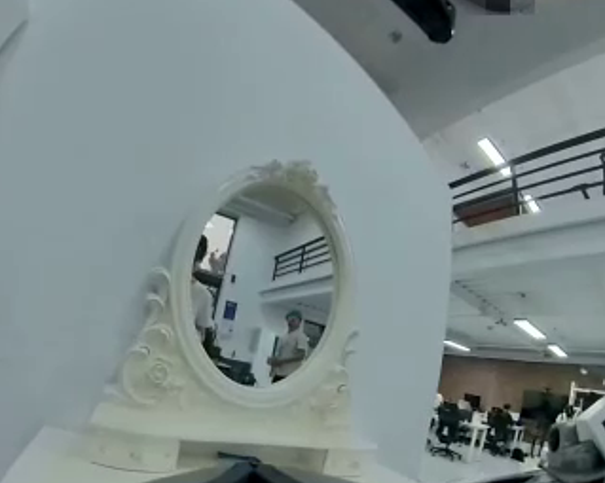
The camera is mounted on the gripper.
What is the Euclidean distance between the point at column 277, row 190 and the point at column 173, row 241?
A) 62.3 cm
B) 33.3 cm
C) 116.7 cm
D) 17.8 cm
B
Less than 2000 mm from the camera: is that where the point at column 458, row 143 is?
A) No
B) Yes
A
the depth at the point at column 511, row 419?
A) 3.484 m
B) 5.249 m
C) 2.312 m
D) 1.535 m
B
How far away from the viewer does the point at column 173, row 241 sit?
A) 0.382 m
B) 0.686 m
B
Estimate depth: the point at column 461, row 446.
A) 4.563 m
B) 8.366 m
A
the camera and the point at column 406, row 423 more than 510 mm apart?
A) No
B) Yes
B
